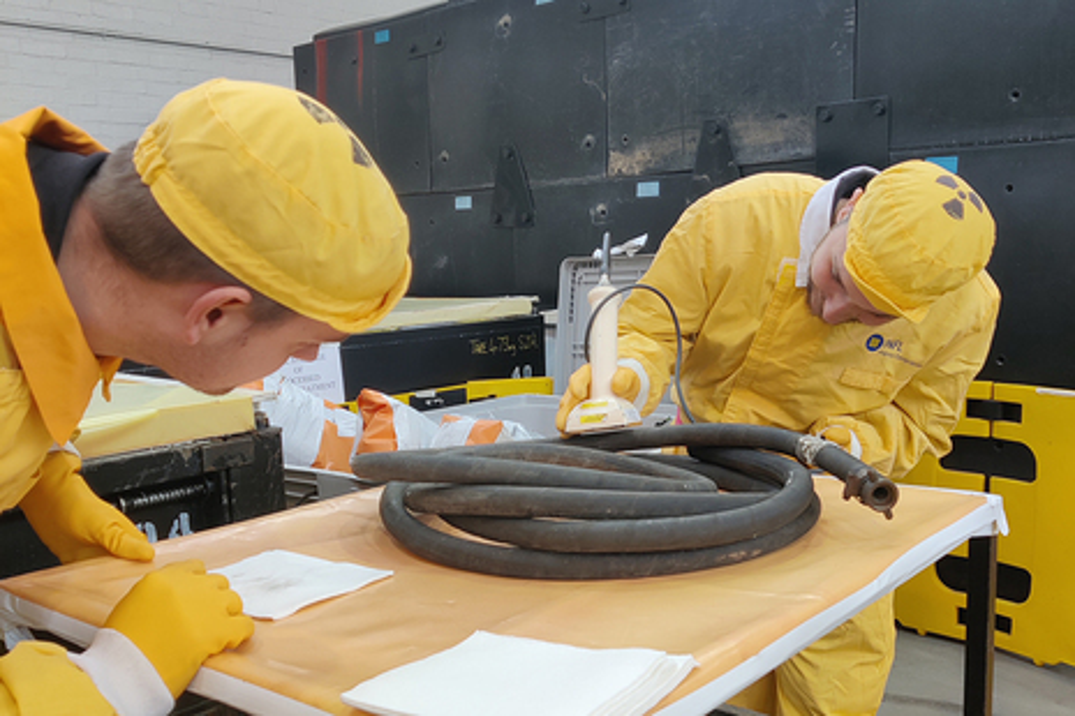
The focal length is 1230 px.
Prompt: Any idea how wide the yellow hooded cap at (280, 199) is?
Response: Approx. 0.19 metres.

Prompt: Any idea how wide the yellow rubber glove at (181, 620) is?
Response: Approx. 0.13 metres.

Prompt: The yellow rubber glove at (181, 620) and the folded paper towel at (292, 580): which of them is farther from the lens?
Response: The folded paper towel.

Prompt: The yellow hooded cap at (280, 199) and the coiled black rubber hose at (616, 500): which of them is farther from the lens?
Response: The coiled black rubber hose.

Prompt: Longest visible extent of the yellow hooded cap at (280, 199)?
Response: Approx. 0.31 metres.

